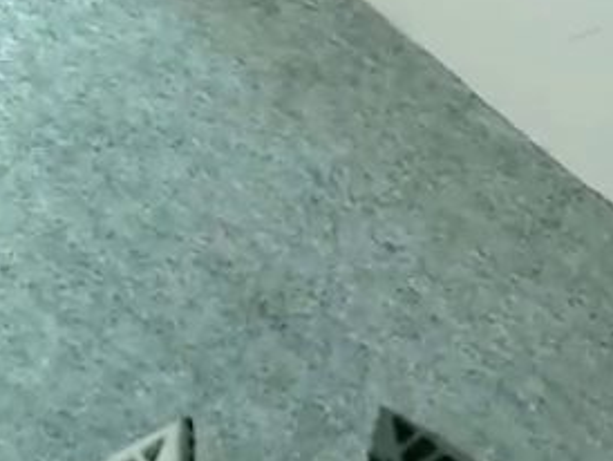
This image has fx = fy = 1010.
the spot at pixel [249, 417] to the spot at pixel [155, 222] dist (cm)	7.2
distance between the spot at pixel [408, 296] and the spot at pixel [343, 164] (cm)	6.4
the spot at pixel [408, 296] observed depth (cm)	34.1
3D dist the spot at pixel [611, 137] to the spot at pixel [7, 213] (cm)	26.0
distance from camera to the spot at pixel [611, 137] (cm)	43.2
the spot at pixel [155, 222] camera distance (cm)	31.3
